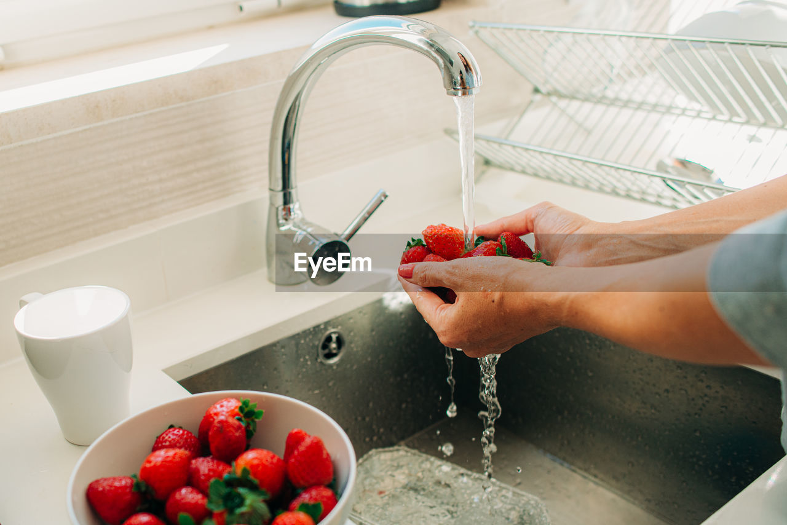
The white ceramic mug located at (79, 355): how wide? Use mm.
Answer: 74 mm.
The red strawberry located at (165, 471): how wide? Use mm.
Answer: 33 mm.
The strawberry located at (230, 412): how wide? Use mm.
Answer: 30 mm.
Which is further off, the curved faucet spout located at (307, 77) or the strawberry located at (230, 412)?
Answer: The curved faucet spout.
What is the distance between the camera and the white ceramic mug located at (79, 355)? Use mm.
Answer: 710 mm.
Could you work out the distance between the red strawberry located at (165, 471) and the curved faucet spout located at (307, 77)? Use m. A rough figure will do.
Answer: 0.37 m.
